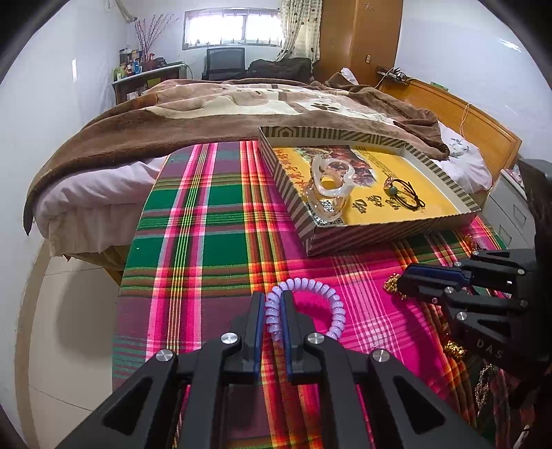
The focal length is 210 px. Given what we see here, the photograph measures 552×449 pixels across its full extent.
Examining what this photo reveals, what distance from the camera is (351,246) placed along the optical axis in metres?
0.18

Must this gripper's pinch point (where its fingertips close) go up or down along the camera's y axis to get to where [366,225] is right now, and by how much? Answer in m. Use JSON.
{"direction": "up", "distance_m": 0.048}

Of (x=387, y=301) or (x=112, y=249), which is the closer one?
(x=387, y=301)

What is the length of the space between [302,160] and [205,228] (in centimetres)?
17.9

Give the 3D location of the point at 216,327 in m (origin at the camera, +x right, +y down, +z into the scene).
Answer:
(-0.039, 0.057, 0.131)

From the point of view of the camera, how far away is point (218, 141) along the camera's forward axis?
1.290 feet

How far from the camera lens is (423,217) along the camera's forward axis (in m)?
0.23

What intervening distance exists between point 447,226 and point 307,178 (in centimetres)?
20.3

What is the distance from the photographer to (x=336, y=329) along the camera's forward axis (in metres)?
0.12

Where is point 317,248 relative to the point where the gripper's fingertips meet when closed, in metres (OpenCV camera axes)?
(0.036, -0.030, 0.039)

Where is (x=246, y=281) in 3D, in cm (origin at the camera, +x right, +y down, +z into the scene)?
(-2.1, 3.0, 15.8)

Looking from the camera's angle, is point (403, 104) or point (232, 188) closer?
point (232, 188)

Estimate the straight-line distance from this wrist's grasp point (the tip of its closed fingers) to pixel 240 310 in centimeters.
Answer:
2.8

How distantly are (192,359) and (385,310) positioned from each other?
0.472 feet

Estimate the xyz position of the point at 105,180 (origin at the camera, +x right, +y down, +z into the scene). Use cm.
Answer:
(-31.3, -11.4, 28.9)

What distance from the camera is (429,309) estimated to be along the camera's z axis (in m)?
0.15

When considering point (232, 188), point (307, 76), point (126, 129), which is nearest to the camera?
point (232, 188)

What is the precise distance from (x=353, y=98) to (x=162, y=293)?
168.2 cm

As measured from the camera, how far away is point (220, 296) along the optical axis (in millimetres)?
147

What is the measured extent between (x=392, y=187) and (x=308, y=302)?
202 millimetres

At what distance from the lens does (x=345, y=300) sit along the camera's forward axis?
0.499 feet

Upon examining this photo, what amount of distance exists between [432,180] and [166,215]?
1.474 feet

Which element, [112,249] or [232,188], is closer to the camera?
[232,188]

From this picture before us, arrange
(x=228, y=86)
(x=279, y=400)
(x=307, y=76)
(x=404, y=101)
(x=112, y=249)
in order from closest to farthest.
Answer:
(x=279, y=400), (x=112, y=249), (x=228, y=86), (x=404, y=101), (x=307, y=76)

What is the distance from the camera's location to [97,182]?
28.2 centimetres

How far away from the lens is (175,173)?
9.99 inches

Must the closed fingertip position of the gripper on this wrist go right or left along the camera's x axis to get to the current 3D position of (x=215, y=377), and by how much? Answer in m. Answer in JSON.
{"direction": "left", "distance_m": 0.019}
